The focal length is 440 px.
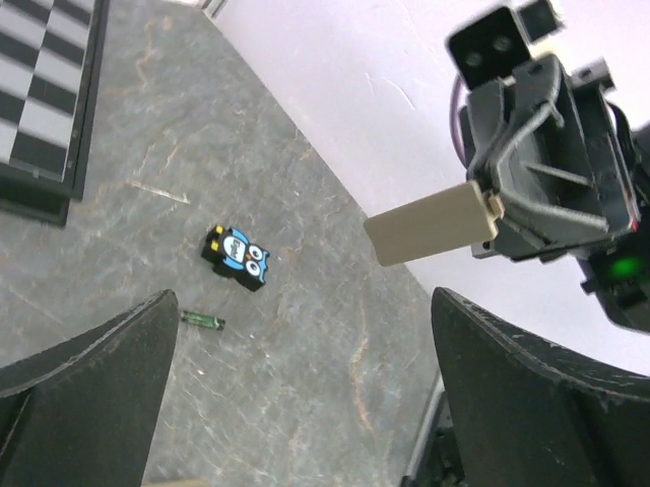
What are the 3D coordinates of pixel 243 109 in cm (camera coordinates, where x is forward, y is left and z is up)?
(65.7, 12.4, 20.3)

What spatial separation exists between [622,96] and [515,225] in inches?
21.77

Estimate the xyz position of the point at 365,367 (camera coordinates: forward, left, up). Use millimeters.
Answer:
(521, -47, -147)

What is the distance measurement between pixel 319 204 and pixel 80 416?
1.928 feet

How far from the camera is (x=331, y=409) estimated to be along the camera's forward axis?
44.5 cm

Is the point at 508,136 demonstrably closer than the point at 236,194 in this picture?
Yes

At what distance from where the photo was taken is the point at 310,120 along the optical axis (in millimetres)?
782

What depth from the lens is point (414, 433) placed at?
519mm

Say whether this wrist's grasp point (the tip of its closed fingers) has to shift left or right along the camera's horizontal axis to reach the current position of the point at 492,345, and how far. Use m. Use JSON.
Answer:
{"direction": "right", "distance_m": 0.045}

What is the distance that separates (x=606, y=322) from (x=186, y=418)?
26.06 inches

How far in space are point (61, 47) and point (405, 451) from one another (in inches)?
21.24

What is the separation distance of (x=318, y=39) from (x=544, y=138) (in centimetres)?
60.7

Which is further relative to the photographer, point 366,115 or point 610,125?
point 366,115

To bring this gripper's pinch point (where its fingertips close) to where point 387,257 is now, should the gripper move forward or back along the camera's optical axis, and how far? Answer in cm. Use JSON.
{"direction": "forward", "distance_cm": 4.1}

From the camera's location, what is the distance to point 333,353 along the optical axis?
1.621 ft

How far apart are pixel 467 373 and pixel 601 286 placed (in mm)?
238

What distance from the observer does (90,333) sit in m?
0.103

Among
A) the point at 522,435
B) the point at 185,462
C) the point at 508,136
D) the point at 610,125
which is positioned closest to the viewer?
the point at 522,435

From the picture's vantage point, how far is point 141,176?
17.05 inches

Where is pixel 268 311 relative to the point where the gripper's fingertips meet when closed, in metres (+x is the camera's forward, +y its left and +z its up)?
(0.308, 0.052, -0.053)

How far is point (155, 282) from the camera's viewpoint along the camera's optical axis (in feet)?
1.237

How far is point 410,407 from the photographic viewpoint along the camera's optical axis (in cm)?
54.2

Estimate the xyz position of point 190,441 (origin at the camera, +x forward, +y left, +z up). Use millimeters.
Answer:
(321, 100, -148)

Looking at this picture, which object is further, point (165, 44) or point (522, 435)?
point (165, 44)

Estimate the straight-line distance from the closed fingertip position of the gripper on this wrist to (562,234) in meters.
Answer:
0.129

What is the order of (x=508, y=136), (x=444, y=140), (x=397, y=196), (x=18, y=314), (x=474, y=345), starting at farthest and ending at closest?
1. (x=397, y=196)
2. (x=444, y=140)
3. (x=18, y=314)
4. (x=508, y=136)
5. (x=474, y=345)

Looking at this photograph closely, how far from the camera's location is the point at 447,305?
13.3 centimetres
